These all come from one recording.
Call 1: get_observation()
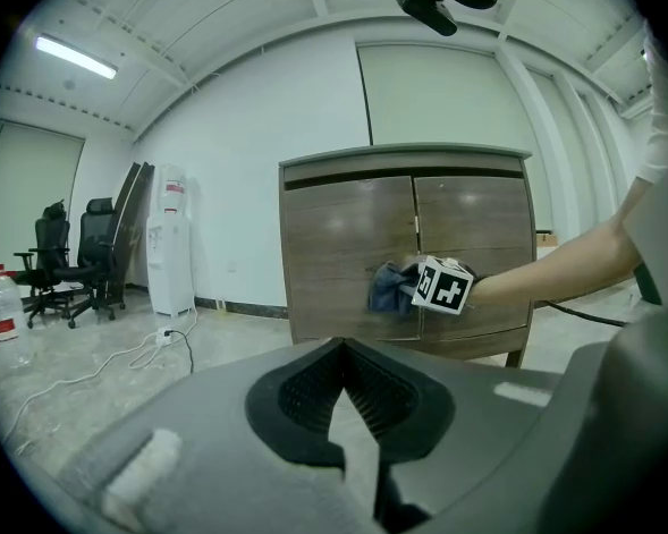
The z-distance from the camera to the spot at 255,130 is 104.6 cm.
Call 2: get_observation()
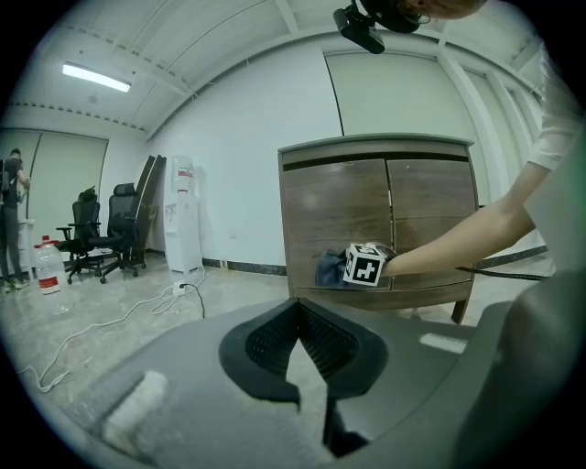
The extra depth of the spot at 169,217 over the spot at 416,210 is 82.0 cm.
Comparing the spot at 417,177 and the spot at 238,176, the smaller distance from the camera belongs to the spot at 417,177.
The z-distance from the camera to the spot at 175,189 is 120.7 cm.
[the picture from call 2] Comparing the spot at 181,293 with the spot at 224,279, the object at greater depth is the spot at 224,279.
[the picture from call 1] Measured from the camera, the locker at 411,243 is 40.9 cm away.
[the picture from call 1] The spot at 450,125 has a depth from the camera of 87.6 cm.
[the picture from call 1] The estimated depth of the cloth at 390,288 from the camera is 40.5 cm.
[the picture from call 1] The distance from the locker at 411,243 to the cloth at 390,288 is 12.7 cm.
